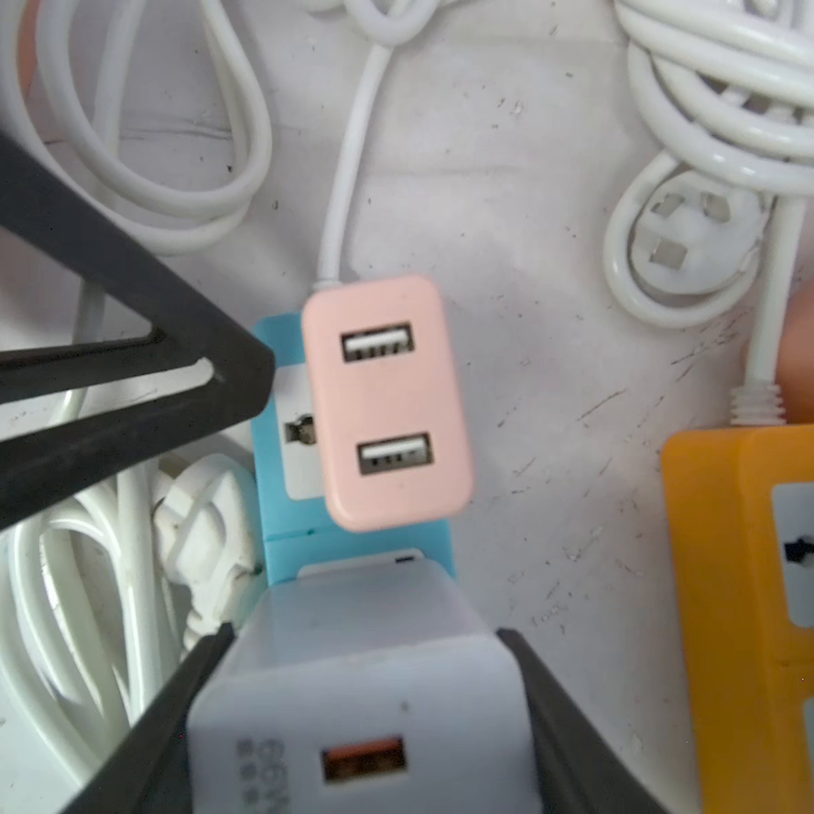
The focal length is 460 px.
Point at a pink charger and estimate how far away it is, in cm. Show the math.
Position in the image: (380, 360)
Endpoints: (314, 415), (459, 391)
Size in pixels = sqrt((459 - 314)^2 + (415 - 391)^2) = 147 px
Real size ≈ 3.0 cm
Depth = focal length * real size / size in pixels = 460 * 3.0 / 147 = 9.4 cm
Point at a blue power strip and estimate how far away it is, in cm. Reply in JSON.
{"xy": [303, 535], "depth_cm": 12.4}
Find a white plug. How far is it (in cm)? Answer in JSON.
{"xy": [696, 235], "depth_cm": 14.0}
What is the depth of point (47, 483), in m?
0.08
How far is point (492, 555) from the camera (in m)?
0.15
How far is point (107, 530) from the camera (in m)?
0.14
